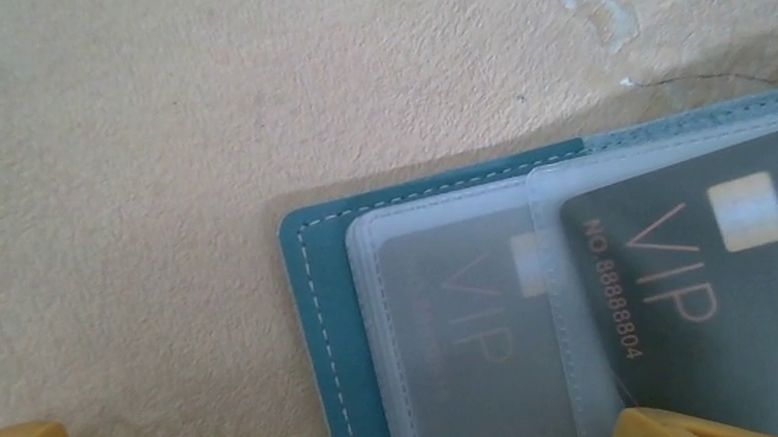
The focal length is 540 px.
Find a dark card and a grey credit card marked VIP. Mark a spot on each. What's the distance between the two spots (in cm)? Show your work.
Dark card: pixel (675, 244), depth ≈ 9.1 cm
Grey credit card marked VIP: pixel (465, 298), depth ≈ 9.5 cm
Difference in the image plane ≈ 3.6 cm
Depth difference = 9.5 − 9.1 = 0.4 cm
Straight-line distance = √(difference in the image plane² + depth difference²) = √(3.6² + 0.4²) = 3.6 cm
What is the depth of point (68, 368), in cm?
10.2
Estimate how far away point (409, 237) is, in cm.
9.5
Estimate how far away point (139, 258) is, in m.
0.102
